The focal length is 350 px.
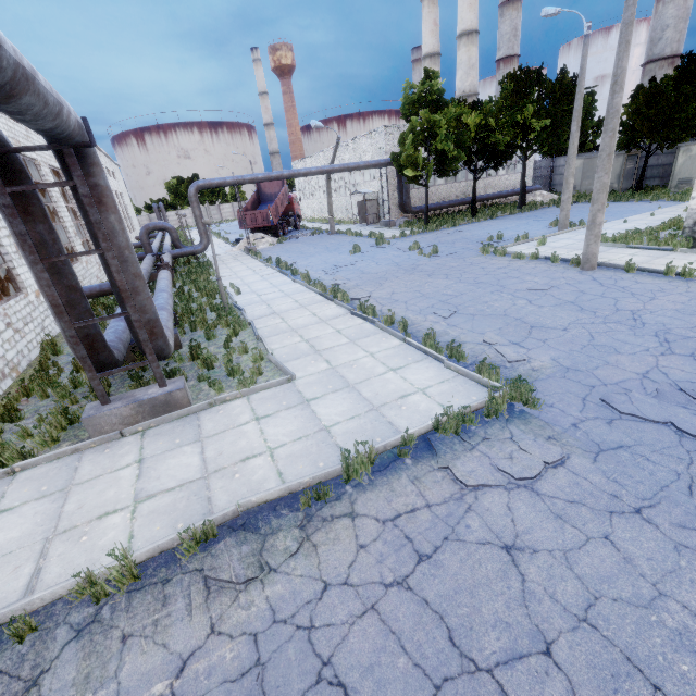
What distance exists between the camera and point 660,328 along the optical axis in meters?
7.74

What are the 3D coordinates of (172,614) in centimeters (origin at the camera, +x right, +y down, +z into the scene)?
(-180, 274, 357)

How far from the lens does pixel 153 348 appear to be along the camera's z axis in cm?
698

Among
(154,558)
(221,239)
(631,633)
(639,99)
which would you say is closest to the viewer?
(631,633)

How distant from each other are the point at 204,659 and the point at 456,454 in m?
3.68

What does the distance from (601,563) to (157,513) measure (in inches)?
210

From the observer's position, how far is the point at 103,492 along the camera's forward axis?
531cm

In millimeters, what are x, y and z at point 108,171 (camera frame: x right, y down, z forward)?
(-29694, -21884, 43094)

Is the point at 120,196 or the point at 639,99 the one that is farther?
the point at 120,196

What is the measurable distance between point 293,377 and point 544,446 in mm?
4928

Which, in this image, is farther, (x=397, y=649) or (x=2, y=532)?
(x=2, y=532)

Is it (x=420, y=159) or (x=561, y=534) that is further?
(x=420, y=159)

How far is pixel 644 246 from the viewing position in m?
13.7

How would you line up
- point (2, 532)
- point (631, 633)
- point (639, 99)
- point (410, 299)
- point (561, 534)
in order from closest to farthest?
1. point (631, 633)
2. point (561, 534)
3. point (2, 532)
4. point (410, 299)
5. point (639, 99)

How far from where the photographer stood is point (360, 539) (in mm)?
4059

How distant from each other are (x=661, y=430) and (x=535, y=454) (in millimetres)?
1933

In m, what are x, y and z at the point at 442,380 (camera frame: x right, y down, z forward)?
(1.88, 0.64, 6.97)

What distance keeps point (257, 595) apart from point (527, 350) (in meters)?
6.78

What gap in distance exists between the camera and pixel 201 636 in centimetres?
335

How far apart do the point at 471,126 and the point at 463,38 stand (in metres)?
28.3

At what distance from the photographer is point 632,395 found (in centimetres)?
571

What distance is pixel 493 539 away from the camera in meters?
3.86

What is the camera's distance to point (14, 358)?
33.2 ft
